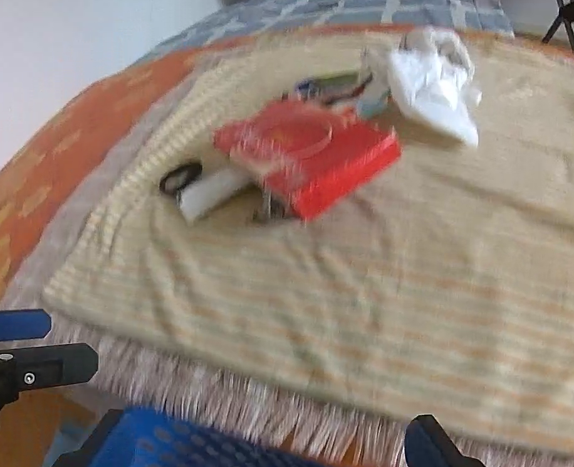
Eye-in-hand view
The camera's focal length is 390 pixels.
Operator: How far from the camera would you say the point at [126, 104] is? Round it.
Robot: ~0.61 metres
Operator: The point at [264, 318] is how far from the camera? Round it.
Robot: ~0.21 metres
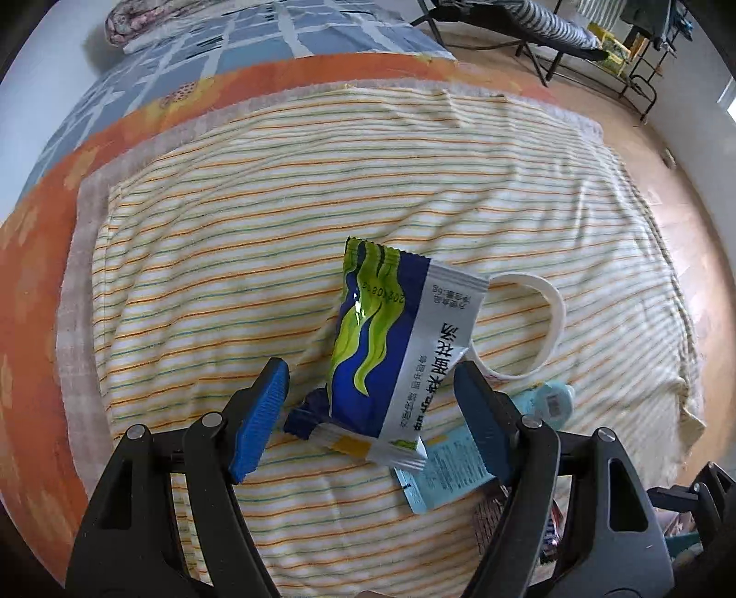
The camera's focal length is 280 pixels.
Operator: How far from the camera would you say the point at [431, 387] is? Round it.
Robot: ~0.11 metres
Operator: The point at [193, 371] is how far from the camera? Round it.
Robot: ~0.12 metres
